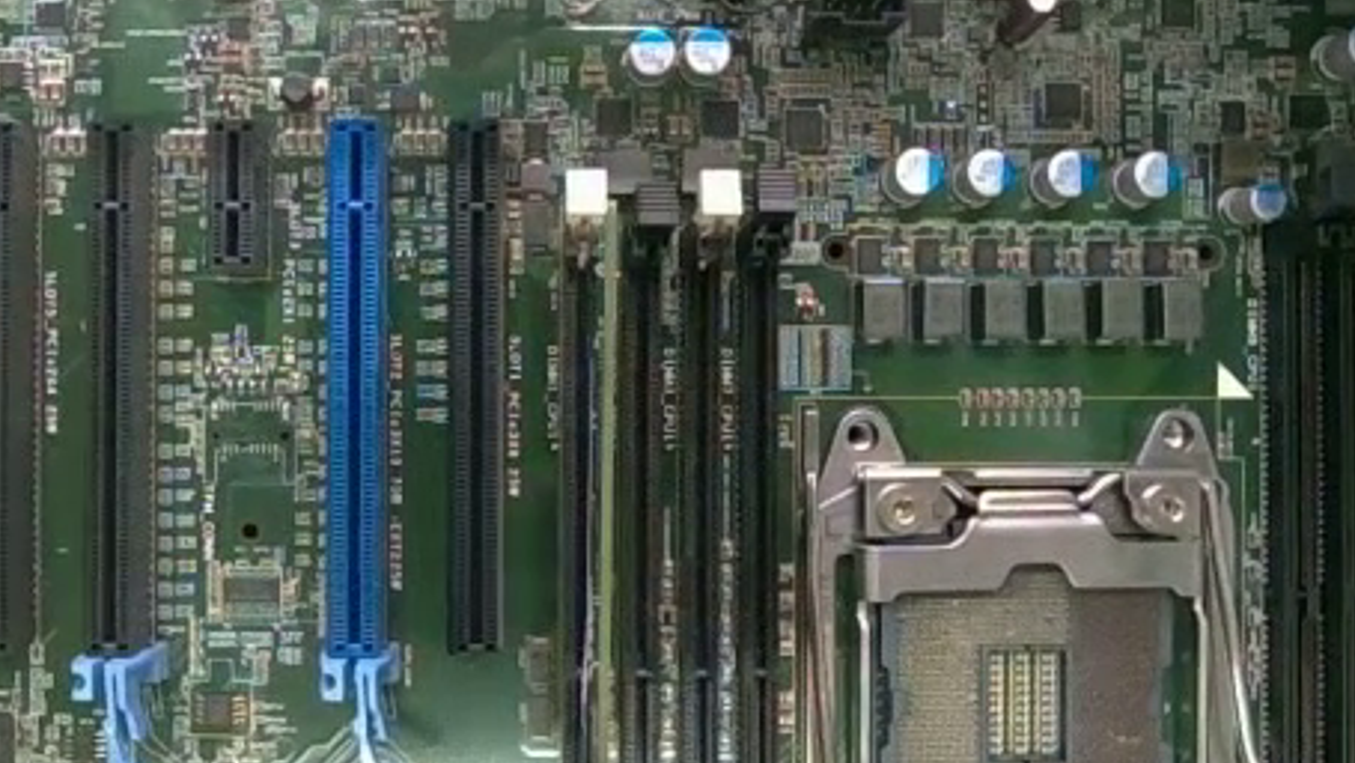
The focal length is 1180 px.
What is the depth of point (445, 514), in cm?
20.6
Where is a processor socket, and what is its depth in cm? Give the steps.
Pixel: (1037, 695)
Edge pixels: (802, 699), (1248, 704)
Apparent span = √((1248 − 802)² + (704 − 699)²) = 446 px
Actual span ≈ 7.8 cm
Distance from the camera = focal length × actual span / apparent span = 1180 × 7.8 / 446 = 20.6 cm
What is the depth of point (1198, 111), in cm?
20.9
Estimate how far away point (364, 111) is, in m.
0.207
